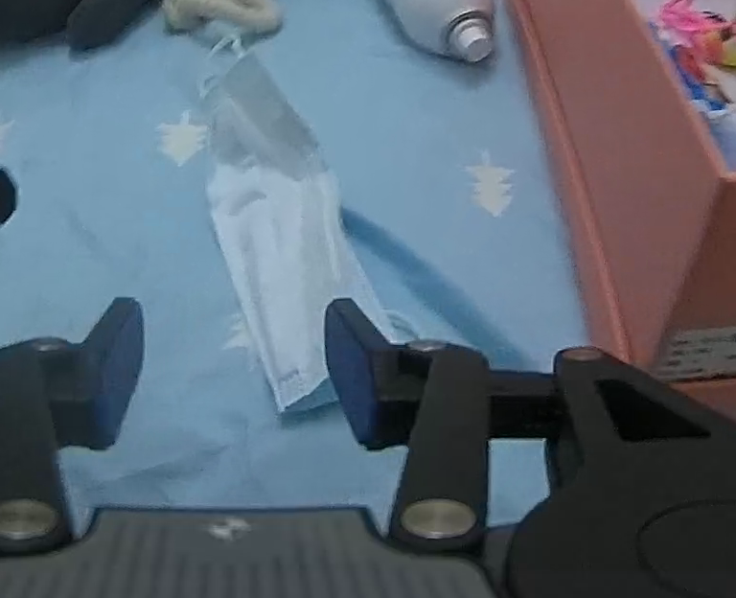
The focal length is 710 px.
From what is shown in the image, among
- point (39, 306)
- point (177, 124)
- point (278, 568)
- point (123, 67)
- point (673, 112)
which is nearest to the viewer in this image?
point (278, 568)

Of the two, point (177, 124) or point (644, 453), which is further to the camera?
point (177, 124)

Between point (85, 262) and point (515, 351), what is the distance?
7.56 inches

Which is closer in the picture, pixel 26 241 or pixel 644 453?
pixel 644 453

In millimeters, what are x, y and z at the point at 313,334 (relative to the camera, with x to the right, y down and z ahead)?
(-21, 14, 280)

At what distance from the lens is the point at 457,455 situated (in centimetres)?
7.5

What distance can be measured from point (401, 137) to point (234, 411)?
0.173m

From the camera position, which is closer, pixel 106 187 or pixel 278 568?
pixel 278 568

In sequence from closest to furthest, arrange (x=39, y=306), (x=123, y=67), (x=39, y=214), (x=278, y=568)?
(x=278, y=568)
(x=39, y=306)
(x=39, y=214)
(x=123, y=67)

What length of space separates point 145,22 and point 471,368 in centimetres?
42.4

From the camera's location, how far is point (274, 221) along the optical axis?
32.0cm

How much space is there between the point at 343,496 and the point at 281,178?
15.6 cm

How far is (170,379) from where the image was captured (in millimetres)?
269

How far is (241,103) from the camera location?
319mm

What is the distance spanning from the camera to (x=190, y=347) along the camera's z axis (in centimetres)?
27.8

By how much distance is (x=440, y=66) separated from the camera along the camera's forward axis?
1.302 ft

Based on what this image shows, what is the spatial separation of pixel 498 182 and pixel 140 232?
0.172 metres

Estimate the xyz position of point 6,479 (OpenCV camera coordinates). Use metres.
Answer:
(-0.034, 0.019, 0.062)

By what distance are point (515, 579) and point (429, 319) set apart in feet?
0.752

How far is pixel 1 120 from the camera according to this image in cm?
37.7

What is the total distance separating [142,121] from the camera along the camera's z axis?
0.372m

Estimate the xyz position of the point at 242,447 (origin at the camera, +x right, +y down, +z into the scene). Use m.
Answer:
(-0.043, 0.055, 0.252)

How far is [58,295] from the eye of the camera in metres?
0.296
